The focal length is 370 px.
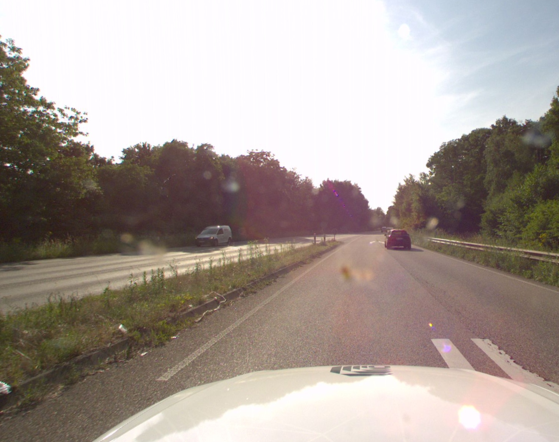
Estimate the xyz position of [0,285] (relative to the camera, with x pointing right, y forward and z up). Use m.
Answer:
(-7.65, 12.28, -1.82)

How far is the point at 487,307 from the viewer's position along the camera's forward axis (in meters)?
6.45

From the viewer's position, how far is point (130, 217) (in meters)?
37.8

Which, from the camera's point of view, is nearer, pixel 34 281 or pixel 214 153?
pixel 34 281

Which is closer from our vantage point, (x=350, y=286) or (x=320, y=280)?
(x=350, y=286)

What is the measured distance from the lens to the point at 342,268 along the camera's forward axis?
551 inches

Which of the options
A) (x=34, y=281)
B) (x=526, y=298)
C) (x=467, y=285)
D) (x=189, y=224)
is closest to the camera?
(x=526, y=298)

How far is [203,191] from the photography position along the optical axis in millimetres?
46326

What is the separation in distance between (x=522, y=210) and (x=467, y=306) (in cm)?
2647

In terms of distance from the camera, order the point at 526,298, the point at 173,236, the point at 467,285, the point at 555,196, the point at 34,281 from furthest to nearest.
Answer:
1. the point at 173,236
2. the point at 555,196
3. the point at 34,281
4. the point at 467,285
5. the point at 526,298

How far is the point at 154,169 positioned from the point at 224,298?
1508 inches

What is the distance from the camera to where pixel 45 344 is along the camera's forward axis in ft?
15.8

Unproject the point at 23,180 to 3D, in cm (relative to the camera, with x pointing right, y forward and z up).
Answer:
(-1375, 2394, 220)

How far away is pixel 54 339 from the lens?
520cm

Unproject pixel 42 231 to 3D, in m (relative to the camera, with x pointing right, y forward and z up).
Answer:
(-15.79, 29.34, -0.79)

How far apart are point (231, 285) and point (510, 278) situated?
8283mm

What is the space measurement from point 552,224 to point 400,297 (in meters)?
19.6

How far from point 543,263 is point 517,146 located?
157 feet

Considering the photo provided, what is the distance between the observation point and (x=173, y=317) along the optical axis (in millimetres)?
6287

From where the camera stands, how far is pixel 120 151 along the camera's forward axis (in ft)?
151

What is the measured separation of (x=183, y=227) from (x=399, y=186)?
46.1 m

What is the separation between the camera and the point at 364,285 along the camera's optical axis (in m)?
9.58

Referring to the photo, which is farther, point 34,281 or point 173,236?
point 173,236
